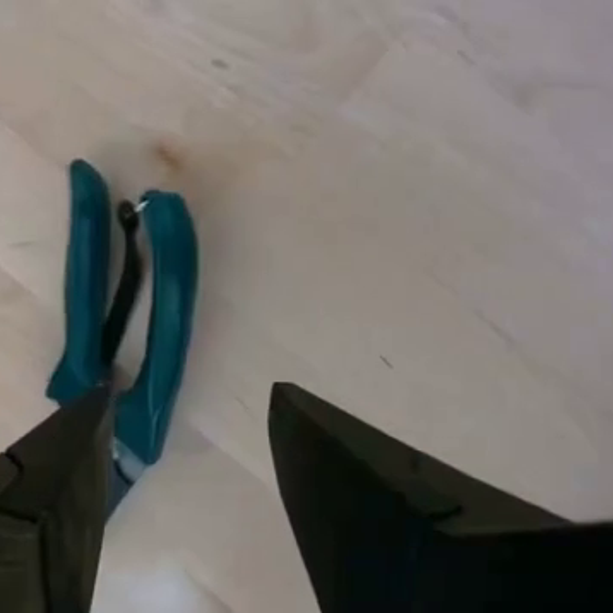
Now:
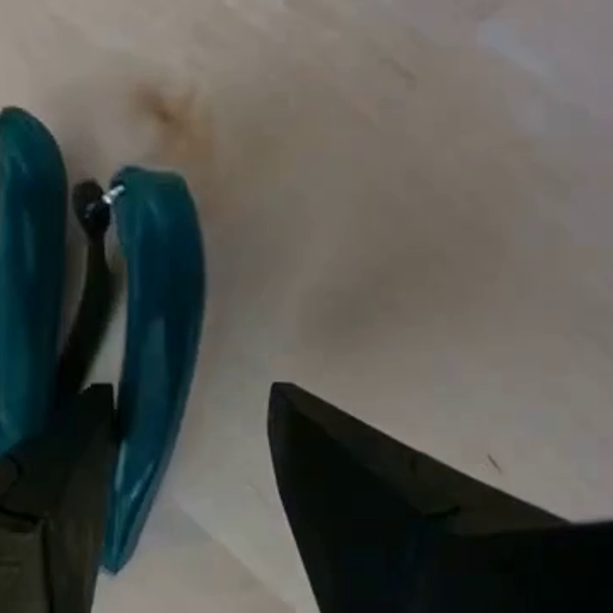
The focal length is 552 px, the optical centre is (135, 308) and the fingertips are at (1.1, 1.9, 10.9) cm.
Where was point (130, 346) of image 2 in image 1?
[154, 306]
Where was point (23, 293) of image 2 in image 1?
[83, 278]
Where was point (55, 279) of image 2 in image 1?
[103, 268]
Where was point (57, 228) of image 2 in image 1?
[104, 235]
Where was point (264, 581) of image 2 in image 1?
[254, 474]
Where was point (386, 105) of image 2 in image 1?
[300, 150]
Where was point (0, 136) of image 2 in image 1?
[72, 177]
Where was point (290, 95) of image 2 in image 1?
[244, 146]
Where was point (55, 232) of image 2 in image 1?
[103, 237]
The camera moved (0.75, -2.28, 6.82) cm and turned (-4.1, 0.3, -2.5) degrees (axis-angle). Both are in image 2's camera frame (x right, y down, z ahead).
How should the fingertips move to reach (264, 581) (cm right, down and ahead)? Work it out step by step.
In image 1: (254, 474)
Lens distortion: small
Corrected for the turn = (254, 474) rotated by (4.1, -0.3, 2.5) degrees = (242, 436)
Shift in y = 436 - 581 = -145 px
Pixels from centre = 436 - 308 = 128 px
Depth = (focal length × move down - pixels from centre × move ahead) / shift = (552 × (-2.28) - 128 × 6.82) / (-145) = (-1258.56 - 872.96) / (-145) = -2131.52 / (-145) = 14.7 cm
Right of the camera = (x - centre x) × depth / focal length = (264 - 135) × 14.7 / 552 = 3.4 cm
Down from the camera = (y - centre y) × depth / focal length = (581 - 308) × 14.7 / 552 = 7.3 cm
Offset = (right, down, depth) - fingertips = (3.4, 7.3, 14.7) - (1.1, 1.9, 10.9) = (2.3, 5.4, 3.8) cm
Between the fingers? no
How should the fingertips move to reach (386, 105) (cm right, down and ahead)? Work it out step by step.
In image 1: (300, 150)
Lens distortion: small
Corrected for the turn = (300, 150) rotated by (4.1, -0.3, 2.5) degrees = (308, 114)
Shift in x = 308 - 386 = -78 px
Pixels from centre = 308 - 135 = 173 px
Depth = (focal length × move right - pixels from centre × move ahead) / shift = (552 × 0.75 - 173 × 6.82) / (-78) = (414 - 1179.86) / (-78) = -765.86 / (-78) = 9.8 cm
Right of the camera = (x - centre x) × depth / focal length = (386 - 135) × 9.8 / 552 = 4.5 cm
Down from the camera = (y - centre y) × depth / focal length = (105 - 308) × 9.8 / 552 = -3.6 cm
Offset = (right, down, depth) - fingertips = (4.5, -3.6, 9.8) - (1.1, 1.9, 10.9) = (3.4, -5.5, -1.1) cm
Between the fingers? no
